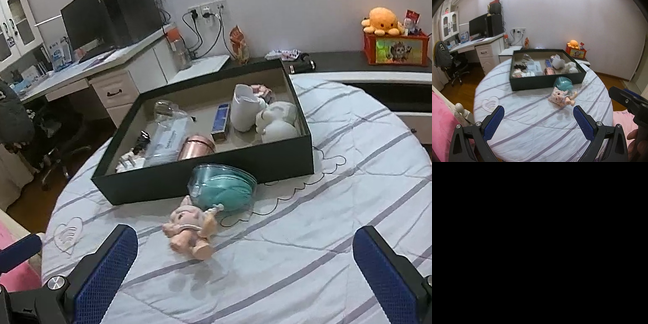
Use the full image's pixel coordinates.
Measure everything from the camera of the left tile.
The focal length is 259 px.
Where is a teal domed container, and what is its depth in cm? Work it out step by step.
Pixel: (225, 188)
Opposite edges: (188, 183), (255, 194)
Size in the image = sqrt((255 - 188)**2 + (194 - 183)**2) = 68 px
Actual size ~ 6.9 cm
Depth = focal length * actual size / size in the image = 259 * 6.9 / 68 = 26.3 cm
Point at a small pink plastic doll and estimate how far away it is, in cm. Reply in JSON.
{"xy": [191, 230], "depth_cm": 21.8}
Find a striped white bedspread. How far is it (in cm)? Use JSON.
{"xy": [248, 307], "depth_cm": 18.5}
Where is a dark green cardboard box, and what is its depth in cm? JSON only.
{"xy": [276, 165], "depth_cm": 27.2}
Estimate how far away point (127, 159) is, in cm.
34.5
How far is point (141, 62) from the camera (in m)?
1.16
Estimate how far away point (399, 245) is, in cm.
18.7
